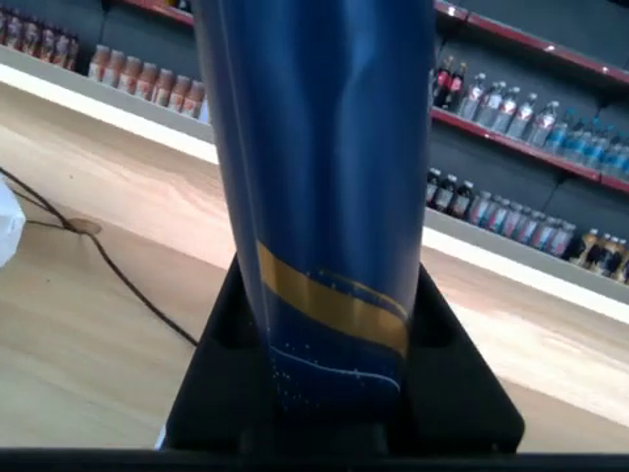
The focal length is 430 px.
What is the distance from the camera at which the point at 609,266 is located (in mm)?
1662

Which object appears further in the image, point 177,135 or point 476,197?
point 476,197

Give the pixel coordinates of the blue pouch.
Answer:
[317,184]

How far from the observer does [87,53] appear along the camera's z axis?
170.6 centimetres

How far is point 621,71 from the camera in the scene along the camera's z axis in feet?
5.26

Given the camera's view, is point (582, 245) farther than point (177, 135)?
Yes

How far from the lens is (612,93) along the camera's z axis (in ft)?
5.59

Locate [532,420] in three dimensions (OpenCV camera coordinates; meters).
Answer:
(0.241, 0.204, 0.489)

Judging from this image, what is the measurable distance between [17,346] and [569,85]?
196.9 centimetres

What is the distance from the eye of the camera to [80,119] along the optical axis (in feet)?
1.63

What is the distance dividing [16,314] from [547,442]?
1.712 ft

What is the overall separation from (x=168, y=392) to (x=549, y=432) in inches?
16.18

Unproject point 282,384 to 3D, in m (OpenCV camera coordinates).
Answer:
(-0.005, 0.024, 0.069)

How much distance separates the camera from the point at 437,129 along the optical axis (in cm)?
178.9

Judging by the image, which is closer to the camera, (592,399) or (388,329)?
(388,329)

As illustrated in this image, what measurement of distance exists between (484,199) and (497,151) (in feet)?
0.79

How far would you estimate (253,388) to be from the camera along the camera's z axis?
71mm

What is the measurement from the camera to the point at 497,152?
179.3cm
